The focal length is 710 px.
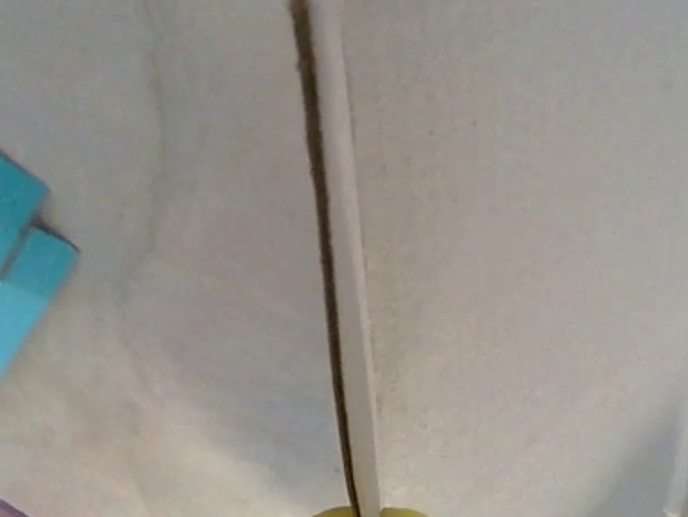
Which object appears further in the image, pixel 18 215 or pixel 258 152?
pixel 18 215

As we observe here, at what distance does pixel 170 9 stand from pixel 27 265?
0.524 ft

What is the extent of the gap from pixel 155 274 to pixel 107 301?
1.69 inches

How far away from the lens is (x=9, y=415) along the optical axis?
1.548 ft

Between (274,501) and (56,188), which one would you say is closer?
(56,188)

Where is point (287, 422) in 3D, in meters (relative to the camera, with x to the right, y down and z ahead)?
(-0.030, 0.087, 0.372)

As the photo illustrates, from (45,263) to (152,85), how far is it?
12.4 cm

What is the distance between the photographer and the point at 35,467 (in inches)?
20.13

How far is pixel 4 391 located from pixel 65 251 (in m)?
0.169

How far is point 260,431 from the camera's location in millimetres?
386

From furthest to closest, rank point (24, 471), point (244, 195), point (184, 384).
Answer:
1. point (24, 471)
2. point (184, 384)
3. point (244, 195)

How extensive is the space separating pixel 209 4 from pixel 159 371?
21.2cm

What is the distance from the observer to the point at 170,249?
31.8 cm

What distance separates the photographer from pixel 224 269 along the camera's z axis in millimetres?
314

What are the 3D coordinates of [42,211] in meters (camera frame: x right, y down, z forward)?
(-0.140, -0.022, 0.331)

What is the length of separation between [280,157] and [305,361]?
11.0 cm

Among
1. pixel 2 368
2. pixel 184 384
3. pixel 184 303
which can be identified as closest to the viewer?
pixel 184 303

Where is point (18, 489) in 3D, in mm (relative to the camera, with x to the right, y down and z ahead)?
(-253, 180, 549)

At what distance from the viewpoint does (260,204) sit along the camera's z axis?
0.931ft

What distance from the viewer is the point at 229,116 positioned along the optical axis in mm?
262

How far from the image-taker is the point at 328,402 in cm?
34.8

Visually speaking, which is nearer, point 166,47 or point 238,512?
point 166,47

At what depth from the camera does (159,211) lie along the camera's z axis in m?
0.305
